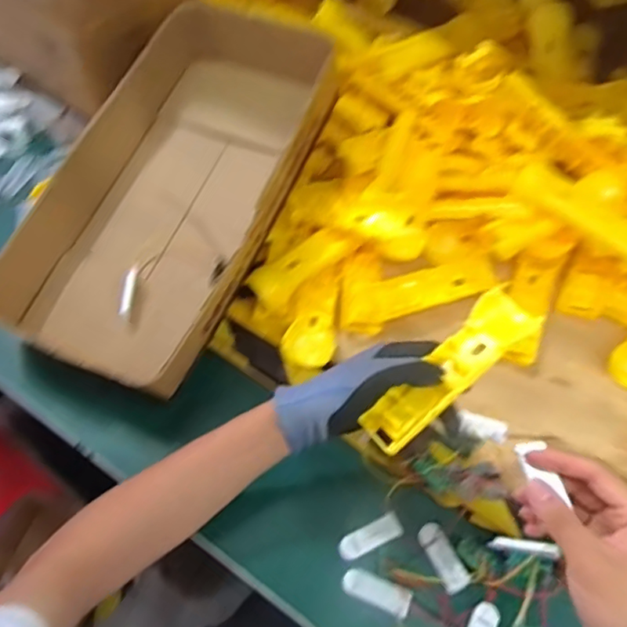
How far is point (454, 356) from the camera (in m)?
0.452
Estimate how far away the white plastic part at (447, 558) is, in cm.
51.2
